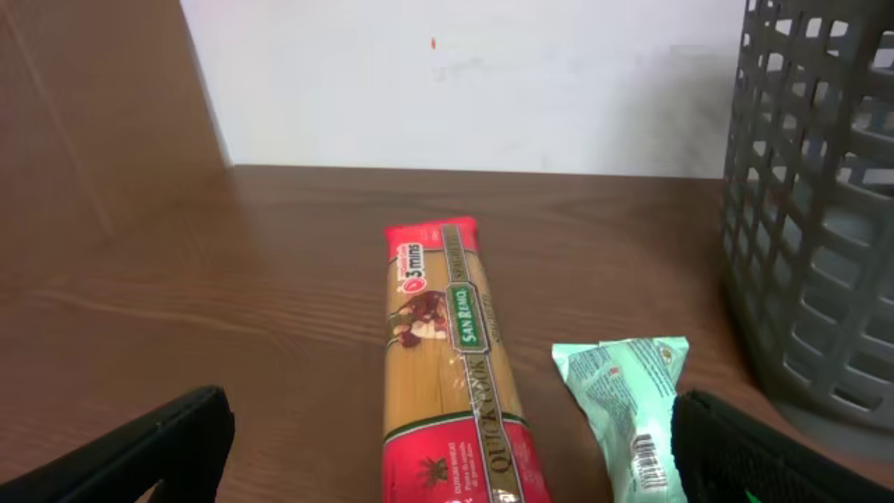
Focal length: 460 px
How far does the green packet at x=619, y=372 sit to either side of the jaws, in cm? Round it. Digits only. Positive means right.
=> 10
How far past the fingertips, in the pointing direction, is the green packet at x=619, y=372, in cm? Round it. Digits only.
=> 13
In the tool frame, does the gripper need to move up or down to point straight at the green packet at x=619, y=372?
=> down
